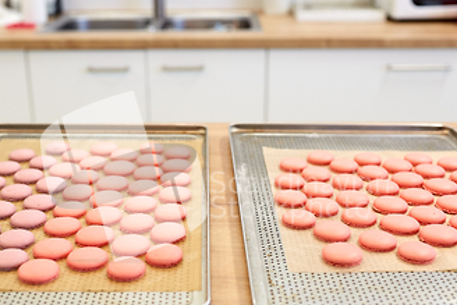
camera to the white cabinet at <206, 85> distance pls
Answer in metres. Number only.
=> 2.743
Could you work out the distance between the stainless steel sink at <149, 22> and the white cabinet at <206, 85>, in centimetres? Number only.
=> 56.5
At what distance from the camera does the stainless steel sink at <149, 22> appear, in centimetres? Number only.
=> 317.6
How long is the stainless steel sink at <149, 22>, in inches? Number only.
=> 32.5
